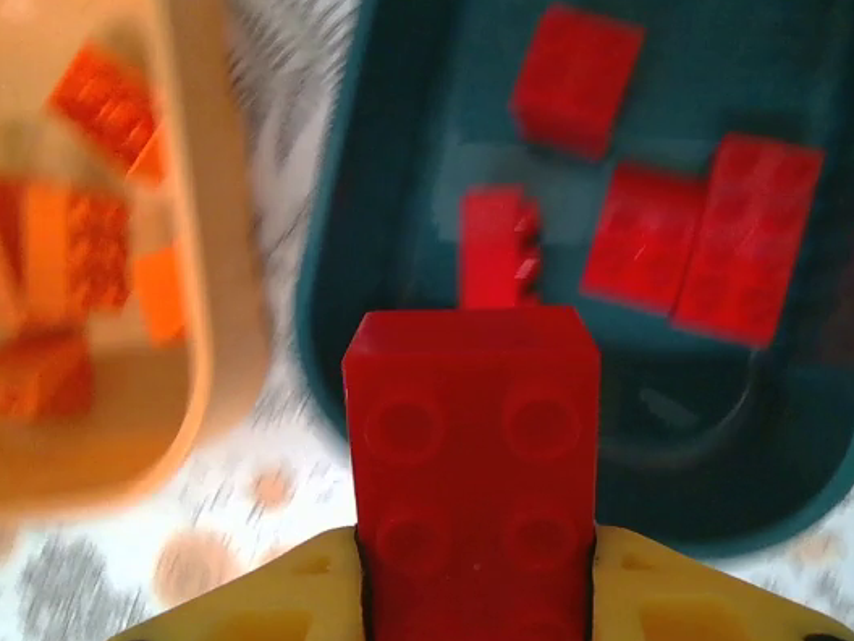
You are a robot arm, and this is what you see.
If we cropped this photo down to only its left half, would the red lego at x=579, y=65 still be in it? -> No.
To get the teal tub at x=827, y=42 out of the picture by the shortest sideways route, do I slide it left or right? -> Right.
